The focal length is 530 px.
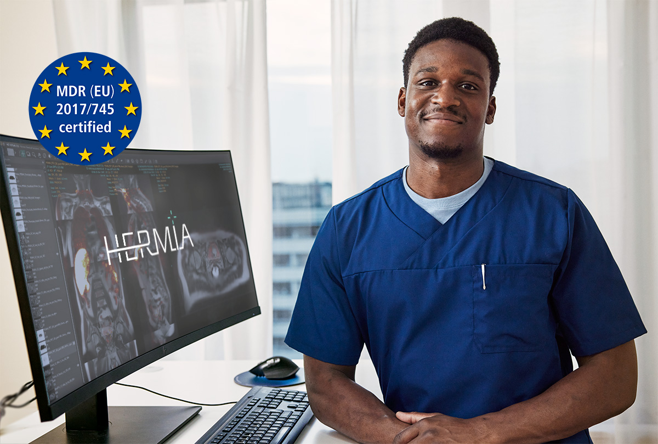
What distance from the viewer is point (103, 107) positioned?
1537mm

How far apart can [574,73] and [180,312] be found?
5.60ft

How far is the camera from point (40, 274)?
0.72 metres

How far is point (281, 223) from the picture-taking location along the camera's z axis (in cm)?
219

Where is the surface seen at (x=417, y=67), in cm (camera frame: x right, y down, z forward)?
(20, -35, 119)

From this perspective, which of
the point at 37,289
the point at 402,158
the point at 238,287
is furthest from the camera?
the point at 402,158

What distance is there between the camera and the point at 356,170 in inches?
81.1

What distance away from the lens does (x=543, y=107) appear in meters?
2.00

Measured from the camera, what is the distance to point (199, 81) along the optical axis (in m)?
2.15

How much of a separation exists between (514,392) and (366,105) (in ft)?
4.33

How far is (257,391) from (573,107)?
62.4 inches

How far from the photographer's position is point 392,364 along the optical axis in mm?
1081

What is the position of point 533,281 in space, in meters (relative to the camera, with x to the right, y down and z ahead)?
(0.40, 0.11, 1.03)

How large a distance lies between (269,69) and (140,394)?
1430 millimetres

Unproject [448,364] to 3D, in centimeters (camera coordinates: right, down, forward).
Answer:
(23, 27, 102)

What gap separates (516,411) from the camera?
0.93m

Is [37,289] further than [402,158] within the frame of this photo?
No

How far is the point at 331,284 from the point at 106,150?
1.78 ft

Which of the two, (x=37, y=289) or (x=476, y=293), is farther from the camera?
(x=476, y=293)

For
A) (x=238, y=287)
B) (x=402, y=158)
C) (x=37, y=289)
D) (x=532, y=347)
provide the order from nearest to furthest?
1. (x=37, y=289)
2. (x=532, y=347)
3. (x=238, y=287)
4. (x=402, y=158)

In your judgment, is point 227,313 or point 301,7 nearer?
point 227,313

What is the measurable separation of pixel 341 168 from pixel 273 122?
365mm

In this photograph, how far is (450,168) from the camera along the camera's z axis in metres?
1.16
